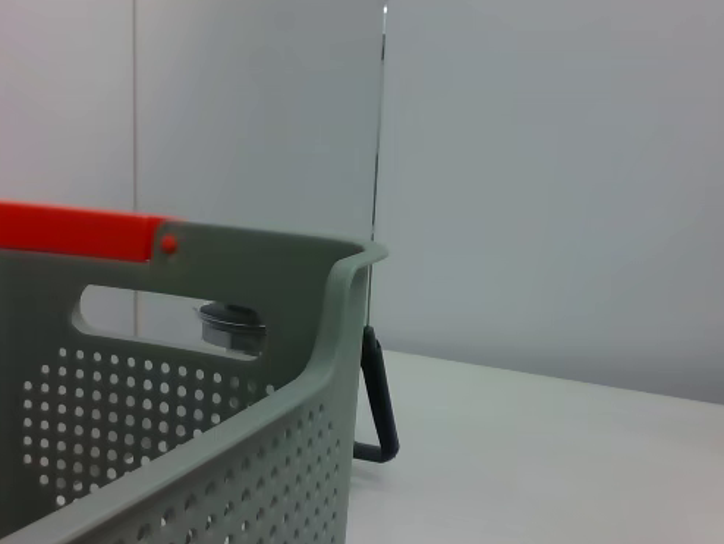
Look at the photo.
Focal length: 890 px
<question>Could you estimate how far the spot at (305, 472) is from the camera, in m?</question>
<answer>about 0.312 m</answer>
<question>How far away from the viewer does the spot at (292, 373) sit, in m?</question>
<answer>about 0.408 m</answer>
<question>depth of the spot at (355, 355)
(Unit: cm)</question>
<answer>about 35.2 cm</answer>
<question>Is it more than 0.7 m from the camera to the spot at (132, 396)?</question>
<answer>no</answer>
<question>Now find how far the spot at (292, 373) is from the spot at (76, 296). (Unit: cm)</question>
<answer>about 12.6 cm</answer>
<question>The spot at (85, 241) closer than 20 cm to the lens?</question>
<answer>no</answer>
